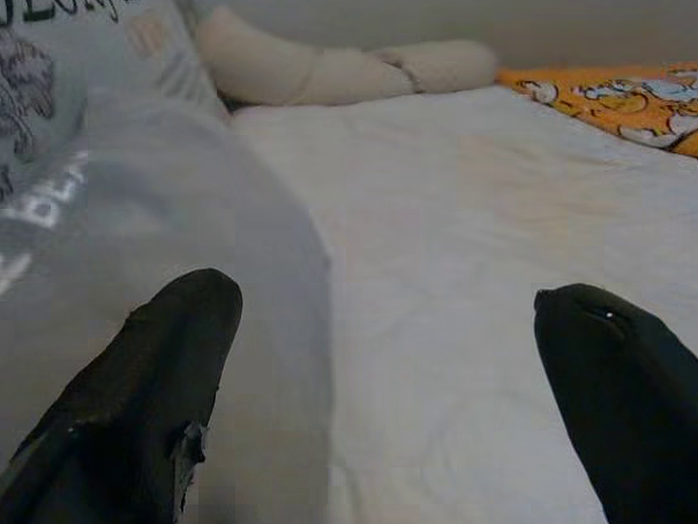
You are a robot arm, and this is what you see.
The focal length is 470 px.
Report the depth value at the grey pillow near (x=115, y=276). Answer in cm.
About 18.2 centimeters from the camera.

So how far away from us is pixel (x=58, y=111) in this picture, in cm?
36.9 centimeters or so.

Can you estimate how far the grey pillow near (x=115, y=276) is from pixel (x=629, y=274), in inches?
I get 19.9 inches.

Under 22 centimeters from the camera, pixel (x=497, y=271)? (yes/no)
no

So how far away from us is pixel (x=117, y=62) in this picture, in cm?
48.0 centimeters from the camera.

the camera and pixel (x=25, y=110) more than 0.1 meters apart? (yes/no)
yes

